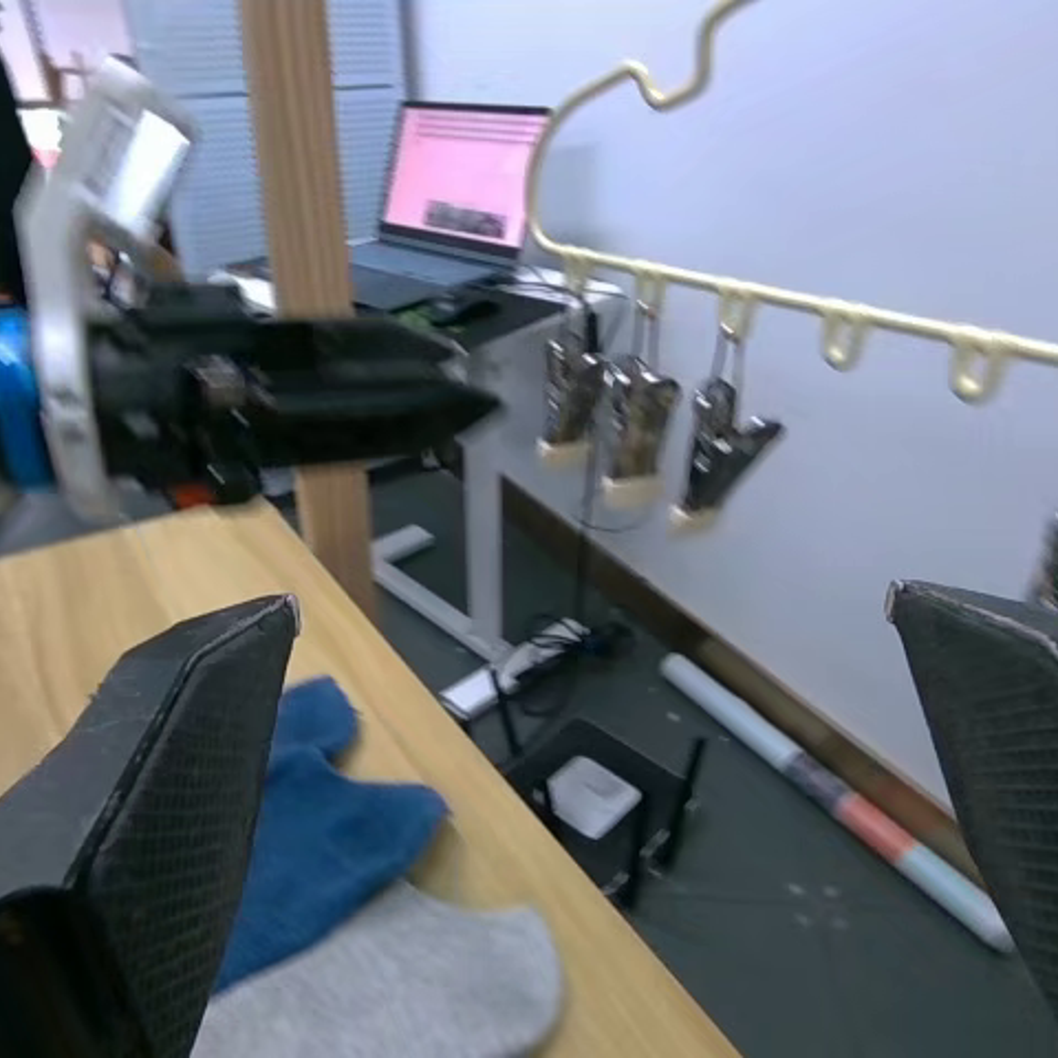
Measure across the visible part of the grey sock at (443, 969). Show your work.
Actual size ≈ 11.3 cm
Edges: (267, 969), (560, 969)
Size in the image = 560 - 267 = 293 px
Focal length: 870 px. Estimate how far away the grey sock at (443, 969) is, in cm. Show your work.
Distance = focal length × actual size / size in the image = 870 × 11.3 / 293 = 33.6 cm
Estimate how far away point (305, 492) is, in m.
0.584
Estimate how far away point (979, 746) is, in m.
0.087
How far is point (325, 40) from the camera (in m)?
0.460
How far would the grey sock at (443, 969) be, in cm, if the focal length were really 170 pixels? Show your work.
Distance = focal length × actual size / size in the image = 170 × 11.3 / 293 = 6.6 cm
